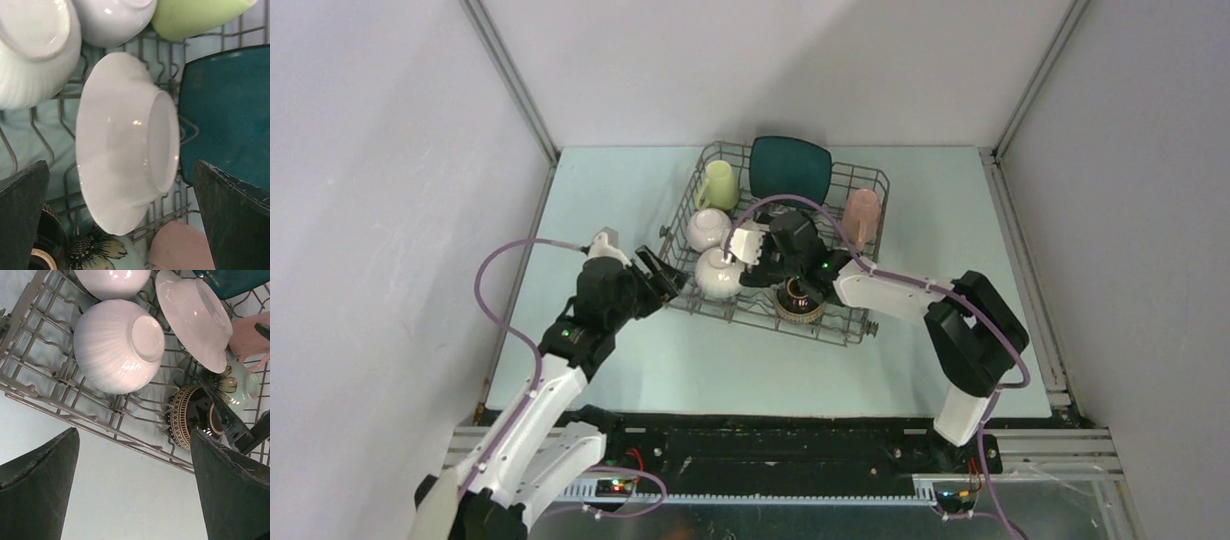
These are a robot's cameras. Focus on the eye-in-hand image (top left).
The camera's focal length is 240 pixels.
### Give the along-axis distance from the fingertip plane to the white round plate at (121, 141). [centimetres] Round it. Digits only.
4

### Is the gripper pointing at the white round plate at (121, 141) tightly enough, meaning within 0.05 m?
yep

